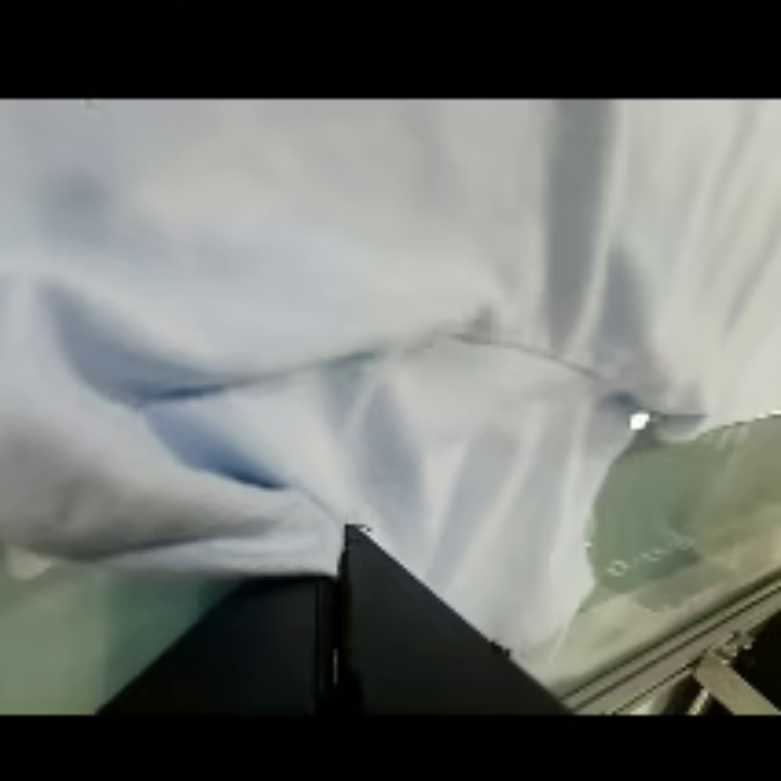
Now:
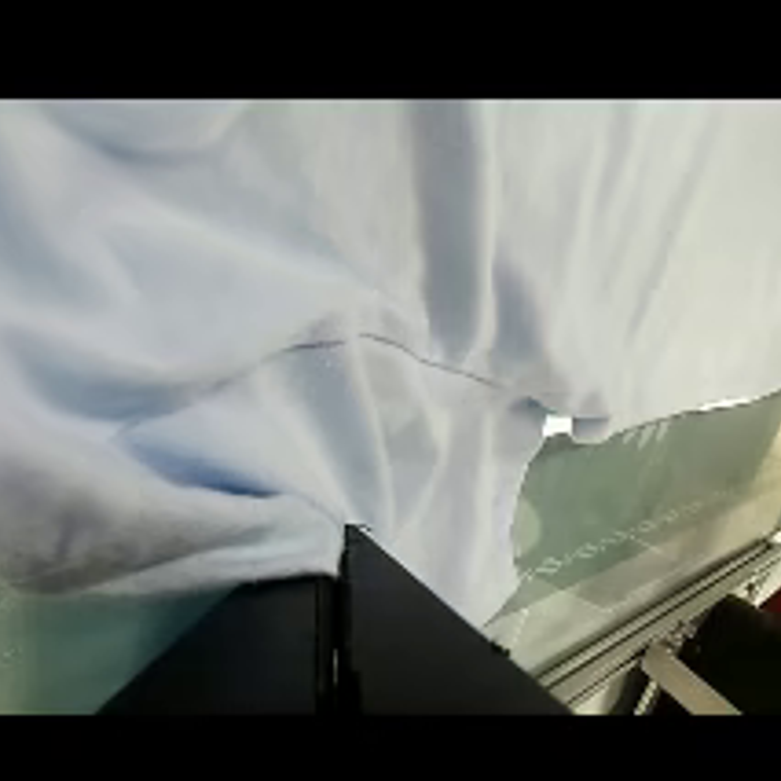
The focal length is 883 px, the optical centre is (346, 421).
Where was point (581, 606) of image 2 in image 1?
[637, 613]
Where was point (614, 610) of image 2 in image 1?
[670, 617]
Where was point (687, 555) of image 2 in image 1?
[749, 563]
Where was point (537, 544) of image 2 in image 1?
[601, 547]
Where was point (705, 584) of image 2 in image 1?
[765, 594]
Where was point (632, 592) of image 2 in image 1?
[691, 599]
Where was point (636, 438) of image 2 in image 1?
[714, 441]
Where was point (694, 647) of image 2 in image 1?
[749, 658]
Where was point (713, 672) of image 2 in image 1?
[768, 685]
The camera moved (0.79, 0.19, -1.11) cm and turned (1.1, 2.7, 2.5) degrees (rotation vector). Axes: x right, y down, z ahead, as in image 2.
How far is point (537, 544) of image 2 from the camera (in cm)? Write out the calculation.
In image 1: (601, 547)
Lens distortion: small
Corrected for the turn = (601, 547) rotated by (-1.1, -2.7, -2.5) degrees = (563, 552)
Parallax in x = 563 - 537 = 26 px
Pixels from centre = 563 - 346 = 217 px
Depth = (focal length * move right - pixels from centre * move ahead) / parallax = (883 * 0.79 - 217 * (-1.11)) / 26 = (697.57 - (-240.87)) / 26 = 938.44 / 26 = 36.1 cm
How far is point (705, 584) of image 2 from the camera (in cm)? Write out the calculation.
In image 1: (765, 594)
Lens distortion: small
Corrected for the turn = (765, 594) rotated by (-1.1, -2.7, -2.5) degrees = (724, 591)
Parallax in x = 724 - 705 = 19 px
Pixels from centre = 724 - 346 = 378 px
Depth = (focal length * move right - pixels from centre * move ahead) / parallax = (883 * 0.79 - 378 * (-1.11)) / 19 = (697.57 - (-419.58)) / 19 = 1117.15 / 19 = 58.8 cm
